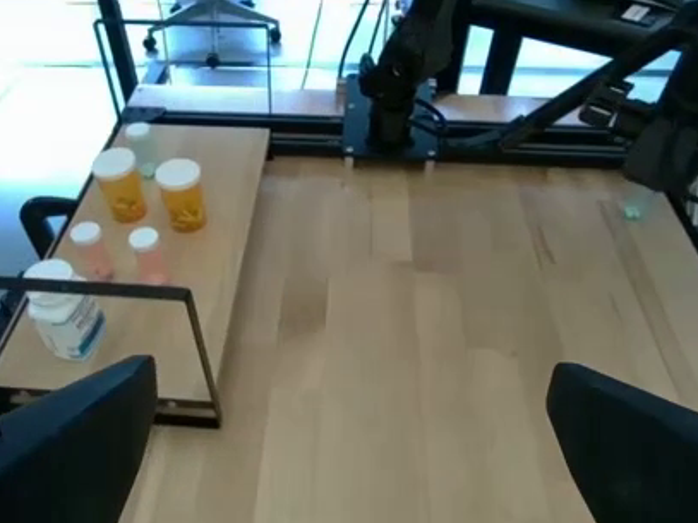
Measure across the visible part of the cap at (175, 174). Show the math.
Physical size ≈ 4.4 cm
Endpoints: (155, 174), (199, 174)
Size in the image = 199 − 155 = 44 px
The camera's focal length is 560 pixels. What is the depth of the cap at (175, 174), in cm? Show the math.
Distance = focal length × physical size / size in the image = 560 × 4.4 / 44 = 56.0 cm
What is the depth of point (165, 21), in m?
2.422
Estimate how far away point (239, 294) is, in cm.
59.3
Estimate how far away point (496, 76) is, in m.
1.504
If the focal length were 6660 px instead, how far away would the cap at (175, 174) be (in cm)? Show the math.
Distance = focal length × physical size / size in the image = 6660 × 4.4 / 44 = 666.0 cm
